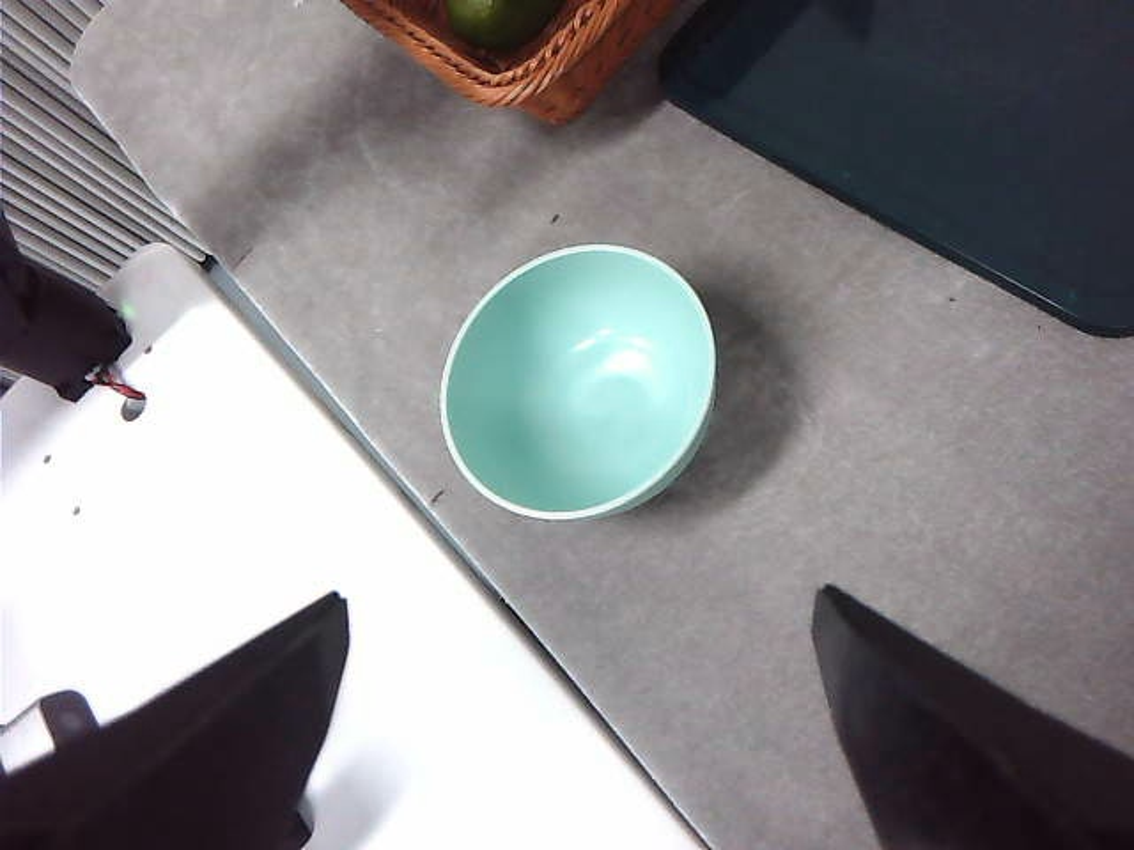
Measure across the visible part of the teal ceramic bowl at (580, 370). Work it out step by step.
Actual span: about 11.7 cm
Edges: (578, 247), (578, 517)
Span in the image = 517 - 247 = 270 px
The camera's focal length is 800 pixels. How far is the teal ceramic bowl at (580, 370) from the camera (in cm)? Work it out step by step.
Distance = focal length * actual span / span in the image = 800 * 11.7 / 270 = 34.7 cm
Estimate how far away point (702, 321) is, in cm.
30.9
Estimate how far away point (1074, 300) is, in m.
0.313
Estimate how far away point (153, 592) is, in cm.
43.3
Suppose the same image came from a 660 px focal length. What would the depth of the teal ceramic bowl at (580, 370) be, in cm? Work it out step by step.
Distance = focal length * actual span / span in the image = 660 * 11.7 / 270 = 28.6 cm
